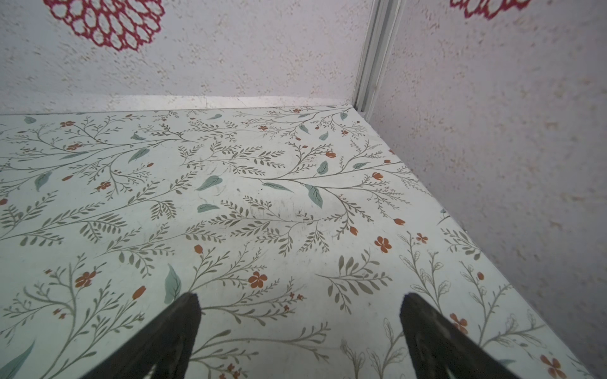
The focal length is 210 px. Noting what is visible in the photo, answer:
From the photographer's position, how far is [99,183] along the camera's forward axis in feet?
0.81

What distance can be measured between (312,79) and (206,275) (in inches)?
16.23

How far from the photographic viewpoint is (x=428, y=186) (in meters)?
0.35

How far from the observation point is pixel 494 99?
24.9 centimetres

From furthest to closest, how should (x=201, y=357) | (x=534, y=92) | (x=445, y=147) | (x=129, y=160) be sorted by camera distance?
(x=445, y=147)
(x=129, y=160)
(x=534, y=92)
(x=201, y=357)

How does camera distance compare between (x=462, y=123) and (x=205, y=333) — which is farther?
(x=462, y=123)

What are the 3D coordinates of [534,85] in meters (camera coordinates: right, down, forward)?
(0.235, -0.094, 0.213)

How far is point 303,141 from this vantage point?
342 mm

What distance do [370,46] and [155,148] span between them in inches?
16.72

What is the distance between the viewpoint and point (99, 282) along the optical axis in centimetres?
17.1

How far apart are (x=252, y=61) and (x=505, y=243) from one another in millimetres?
474

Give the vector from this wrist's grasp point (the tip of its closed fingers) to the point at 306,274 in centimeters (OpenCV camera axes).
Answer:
(0.5, 2.4, 9.4)

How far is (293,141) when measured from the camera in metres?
0.34

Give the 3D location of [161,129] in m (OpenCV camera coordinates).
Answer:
(-0.225, -0.083, 0.337)

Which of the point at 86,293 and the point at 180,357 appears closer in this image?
the point at 180,357

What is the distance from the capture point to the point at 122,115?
1.178 feet

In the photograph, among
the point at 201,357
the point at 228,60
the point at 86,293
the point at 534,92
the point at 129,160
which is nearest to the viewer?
the point at 201,357

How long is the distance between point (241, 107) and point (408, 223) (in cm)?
36.3

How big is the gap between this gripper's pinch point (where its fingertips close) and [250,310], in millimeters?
90

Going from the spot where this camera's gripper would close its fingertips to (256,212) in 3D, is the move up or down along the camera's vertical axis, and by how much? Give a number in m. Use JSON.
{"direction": "up", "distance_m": 0.022}

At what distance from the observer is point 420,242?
221 millimetres

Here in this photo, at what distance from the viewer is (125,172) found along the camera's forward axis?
26.3 centimetres

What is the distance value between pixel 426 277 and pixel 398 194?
0.10 meters

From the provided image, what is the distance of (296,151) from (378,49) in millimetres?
277

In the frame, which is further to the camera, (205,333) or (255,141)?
(255,141)

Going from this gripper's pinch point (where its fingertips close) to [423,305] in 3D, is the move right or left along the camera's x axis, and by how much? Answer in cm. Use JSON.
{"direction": "right", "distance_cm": 4.8}

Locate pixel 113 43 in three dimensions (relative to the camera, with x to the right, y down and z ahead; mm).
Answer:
(-314, -221, 351)
